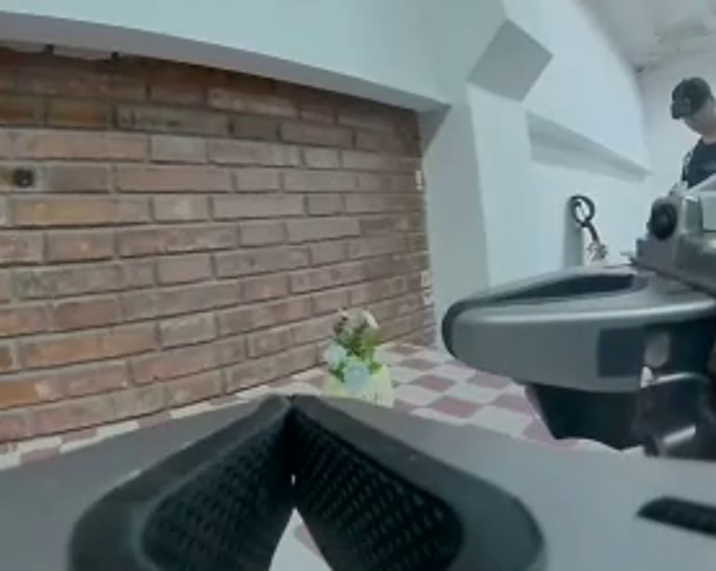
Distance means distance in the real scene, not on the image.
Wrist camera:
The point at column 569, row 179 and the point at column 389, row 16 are 1866 mm apart.
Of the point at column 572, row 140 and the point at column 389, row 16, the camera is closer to the point at column 389, row 16.
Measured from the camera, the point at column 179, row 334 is 706 mm away.
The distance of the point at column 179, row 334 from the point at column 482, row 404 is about 570 mm.
